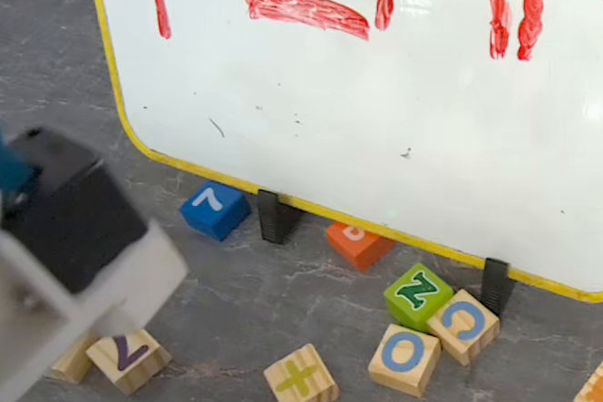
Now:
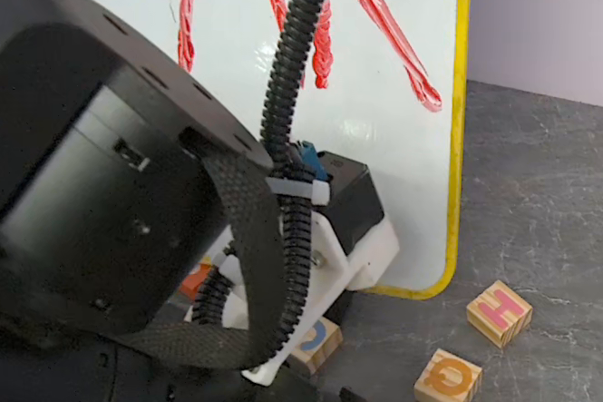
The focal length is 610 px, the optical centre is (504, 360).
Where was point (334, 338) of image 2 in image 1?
[492, 329]
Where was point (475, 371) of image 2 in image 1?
out of view
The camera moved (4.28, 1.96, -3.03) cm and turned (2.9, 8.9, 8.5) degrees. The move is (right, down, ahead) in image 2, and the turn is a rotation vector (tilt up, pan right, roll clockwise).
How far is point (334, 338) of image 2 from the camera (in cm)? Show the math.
In image 1: (492, 329)
Lens distortion: small
Without the rotation = (492, 329) rotated by (-2.9, -8.9, -8.5) degrees = (394, 369)
Disparity in x = 394 - 334 = 60 px
Pixels from centre = 394 - 504 = -110 px
Depth = (focal length * move right - pixels from centre * move ahead) / disparity = (610 * 4.28 - (-110) * (-3.03)) / 60 = (2610.8 - 333.3) / 60 = 2277.5 / 60 = 38.0 cm
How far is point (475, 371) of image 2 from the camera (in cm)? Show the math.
In image 1: out of view, so can't triangulate
Estimated depth ≈ 36.1 cm
